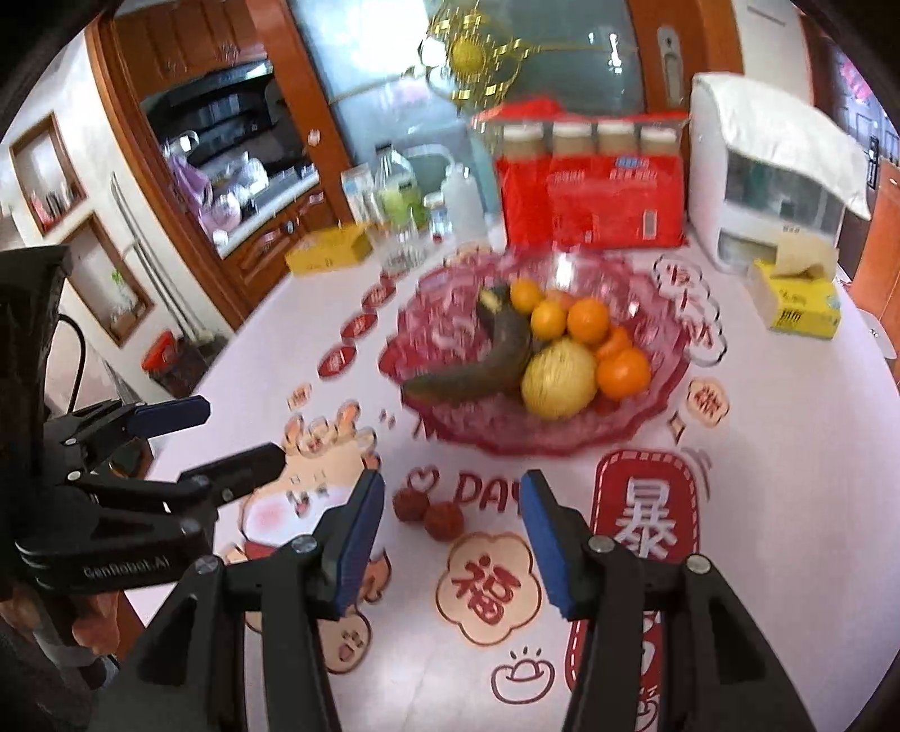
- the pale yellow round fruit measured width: 6.1cm
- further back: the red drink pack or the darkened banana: the red drink pack
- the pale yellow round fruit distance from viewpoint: 25.9cm
